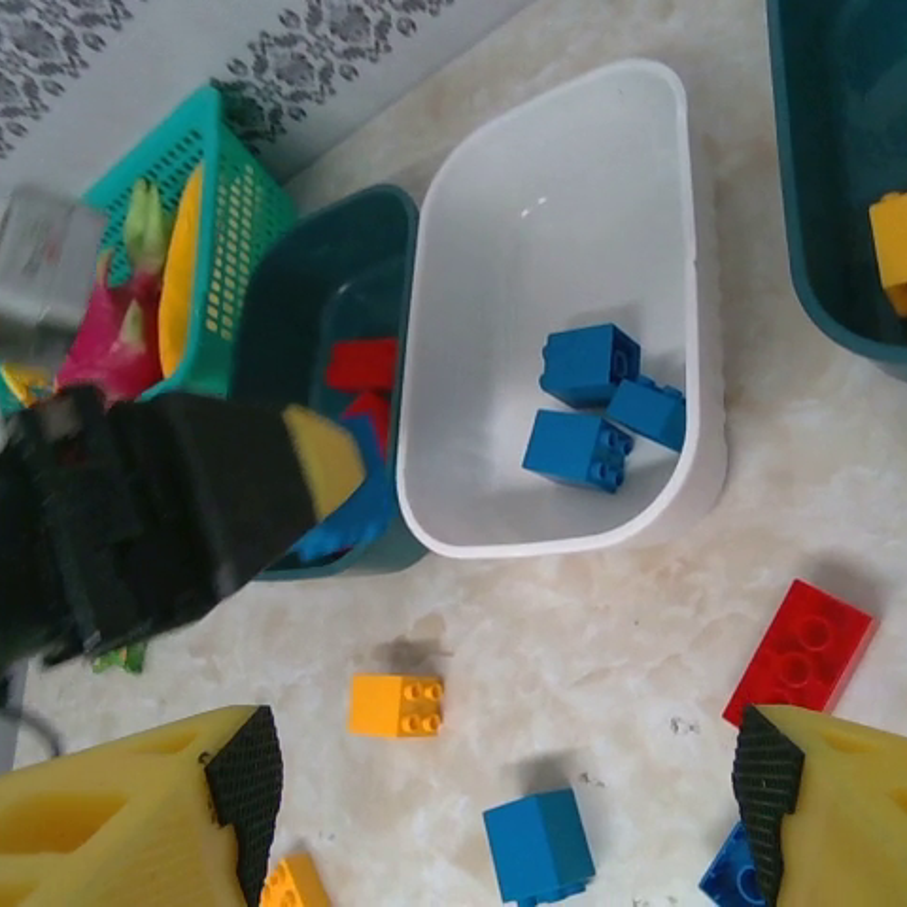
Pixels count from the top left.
The side offset from the fingertips to the orange brick at 395,705 works out to 57 millimeters to the left.
Centering the tool tip on the long red brick at 800,654 calls for a sideways translation of 115 millimeters to the right.
The remaining forward travel before the fingers are even with the orange brick at 395,705 is 226 millimeters.
Counting only the direction the gripper points, the long red brick at 800,654 is ahead of the jaw tips by 157 millimeters.
